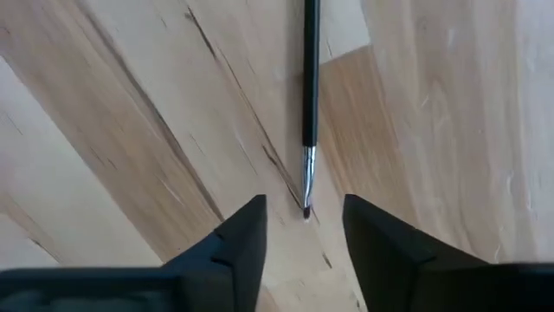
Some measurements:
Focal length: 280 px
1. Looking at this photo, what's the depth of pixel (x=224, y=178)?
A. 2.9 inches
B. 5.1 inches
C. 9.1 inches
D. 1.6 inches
B
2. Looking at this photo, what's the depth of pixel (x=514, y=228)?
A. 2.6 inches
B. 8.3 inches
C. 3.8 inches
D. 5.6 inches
D
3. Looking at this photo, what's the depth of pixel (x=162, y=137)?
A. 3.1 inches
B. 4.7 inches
B
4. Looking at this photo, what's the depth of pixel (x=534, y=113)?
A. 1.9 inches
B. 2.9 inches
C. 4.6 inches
C
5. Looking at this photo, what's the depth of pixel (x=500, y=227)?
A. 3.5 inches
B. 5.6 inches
B
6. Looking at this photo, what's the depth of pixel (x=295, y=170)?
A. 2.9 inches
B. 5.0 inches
B
